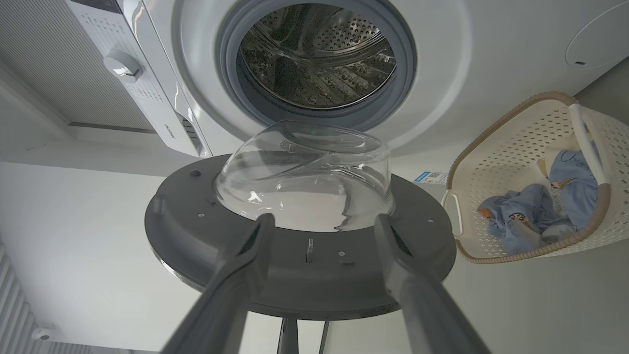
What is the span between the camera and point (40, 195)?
120.6cm

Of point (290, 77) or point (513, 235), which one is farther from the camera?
point (290, 77)

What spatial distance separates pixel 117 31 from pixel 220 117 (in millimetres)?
210

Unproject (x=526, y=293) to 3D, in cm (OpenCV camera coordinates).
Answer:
(40.7, 22.4, 47.5)

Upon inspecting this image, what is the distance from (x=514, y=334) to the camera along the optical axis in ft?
1.590

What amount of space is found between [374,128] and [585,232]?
35.9cm

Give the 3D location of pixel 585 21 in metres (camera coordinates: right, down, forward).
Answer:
(0.326, -0.187, 0.284)

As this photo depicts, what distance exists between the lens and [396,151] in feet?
1.914

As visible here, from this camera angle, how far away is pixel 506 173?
0.526 meters

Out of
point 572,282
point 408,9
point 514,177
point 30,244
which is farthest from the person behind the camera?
point 30,244

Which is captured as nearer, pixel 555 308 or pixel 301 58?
pixel 555 308

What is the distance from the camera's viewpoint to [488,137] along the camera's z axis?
46.4cm

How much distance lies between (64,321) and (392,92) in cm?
184.6

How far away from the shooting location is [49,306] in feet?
3.984

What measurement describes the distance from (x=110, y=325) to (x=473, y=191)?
1768 mm

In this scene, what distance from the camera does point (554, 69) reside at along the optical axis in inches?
13.90

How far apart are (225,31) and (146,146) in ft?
4.720

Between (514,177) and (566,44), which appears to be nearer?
(566,44)

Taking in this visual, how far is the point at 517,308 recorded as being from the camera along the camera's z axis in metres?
0.486

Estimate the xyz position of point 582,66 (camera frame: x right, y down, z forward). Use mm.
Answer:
(382, -158, 344)

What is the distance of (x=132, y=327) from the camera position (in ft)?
4.256

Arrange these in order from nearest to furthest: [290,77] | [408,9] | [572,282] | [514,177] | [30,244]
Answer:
[408,9], [572,282], [514,177], [290,77], [30,244]

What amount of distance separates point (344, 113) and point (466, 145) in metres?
0.275
